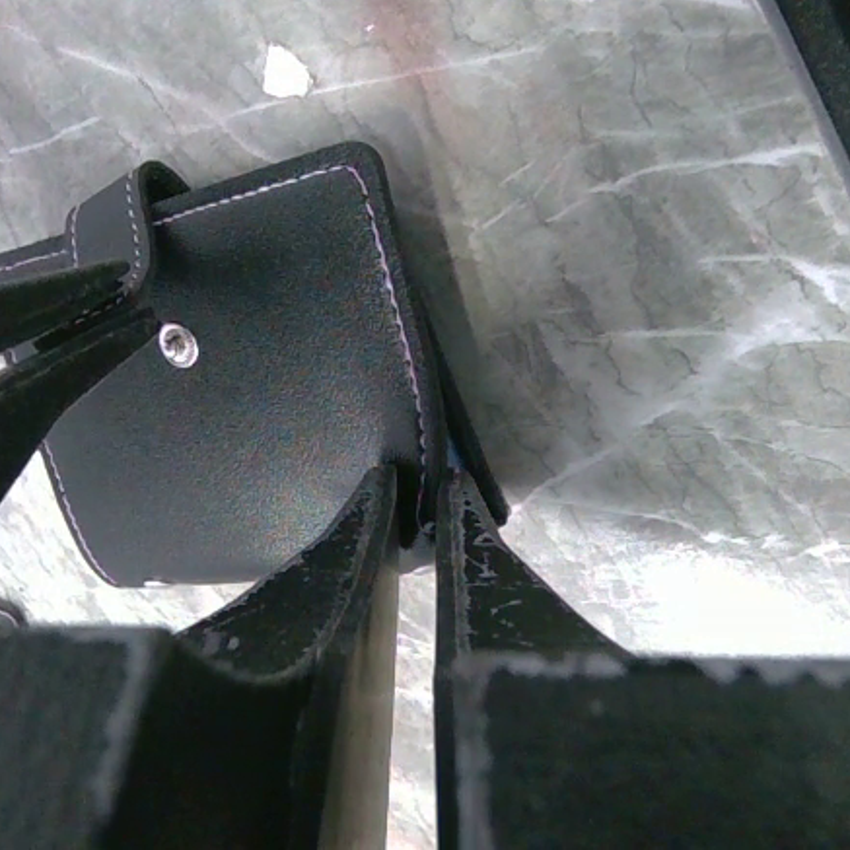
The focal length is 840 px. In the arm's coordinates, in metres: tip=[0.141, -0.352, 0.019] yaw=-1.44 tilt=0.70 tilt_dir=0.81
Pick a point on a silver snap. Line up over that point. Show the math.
Silver snap: at (176, 343)
Where the gripper would land: (457, 463)
Error right in the picture: about -0.052 m
Error up in the picture: about 0.021 m
Picture right, in the arm's axes = (cos(yaw), sin(yaw)) = (cos(-1.44), sin(-1.44)) = (0.130, -0.991)
Picture up, in the arm's axes = (-sin(yaw), cos(yaw)) = (0.991, 0.130)
Move = error right * picture right + error up * picture up = -0.052 * (0.130, -0.991) + 0.021 * (0.991, 0.130) = (0.014, 0.054) m
Goal = tip + move = (0.141, -0.352) + (0.014, 0.054) = (0.155, -0.298) m
Distance to move = sqrt(0.014^2 + 0.054^2) = 0.056 m
Already lined up (within 0.02 m)? 0.056 >= 0.02, so no
